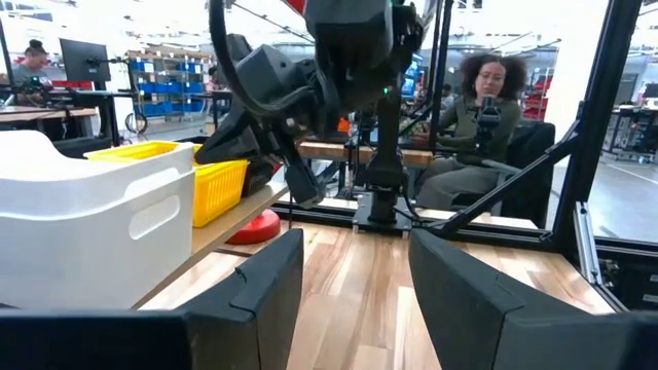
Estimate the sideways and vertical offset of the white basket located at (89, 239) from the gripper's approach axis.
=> 5.8 inches to the left / 1.5 inches down
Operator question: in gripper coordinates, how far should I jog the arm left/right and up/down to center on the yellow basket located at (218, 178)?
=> 5.4 inches to the left / 2.4 inches down
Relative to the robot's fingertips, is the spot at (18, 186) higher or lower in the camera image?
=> higher
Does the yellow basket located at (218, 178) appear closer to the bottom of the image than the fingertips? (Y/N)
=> N
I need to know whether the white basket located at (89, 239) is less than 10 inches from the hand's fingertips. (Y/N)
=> Y
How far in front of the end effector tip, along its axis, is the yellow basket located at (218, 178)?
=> 10.0 inches
